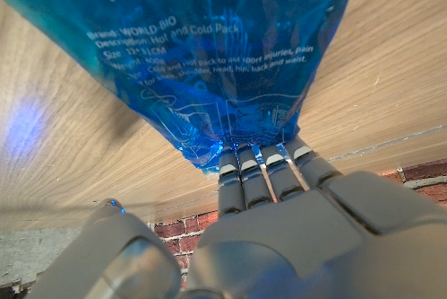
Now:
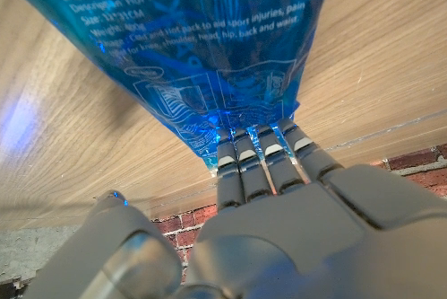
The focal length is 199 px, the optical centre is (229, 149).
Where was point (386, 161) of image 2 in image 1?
[401, 170]
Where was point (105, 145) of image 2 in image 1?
[97, 150]
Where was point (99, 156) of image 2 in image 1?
[93, 160]
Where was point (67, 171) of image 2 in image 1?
[62, 175]
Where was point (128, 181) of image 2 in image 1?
[127, 186]
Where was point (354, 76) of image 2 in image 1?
[369, 77]
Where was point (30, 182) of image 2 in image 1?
[26, 185]
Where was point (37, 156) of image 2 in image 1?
[28, 159]
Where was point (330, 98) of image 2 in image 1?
[341, 102]
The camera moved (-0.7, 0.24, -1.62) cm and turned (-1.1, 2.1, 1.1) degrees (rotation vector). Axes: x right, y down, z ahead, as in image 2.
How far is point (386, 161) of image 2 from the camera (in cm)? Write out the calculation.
In image 1: (401, 170)
Lens distortion: small
With the camera's turn undone = (401, 170) rotated by (1.1, -2.1, -1.1) degrees = (389, 162)
Parallax in x = 389 - 386 = 3 px, too small to triangulate
Depth by eye ~ 49.8 cm
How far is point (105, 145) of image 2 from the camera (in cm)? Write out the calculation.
In image 1: (97, 150)
Lens distortion: small
With the camera's turn undone = (97, 150) rotated by (1.1, -2.1, -1.1) degrees = (86, 149)
Parallax in x = 86 - 105 = -19 px
Pixels from centre = 86 - 229 = -143 px
Depth = (focal length * move right - pixels from centre * move ahead) / parallax = (199 * (-0.7) - (-143) * (-1.62)) / (-19) = (-139.3 - 231.66) / (-19) = -370.96 / (-19) = 19.5 cm
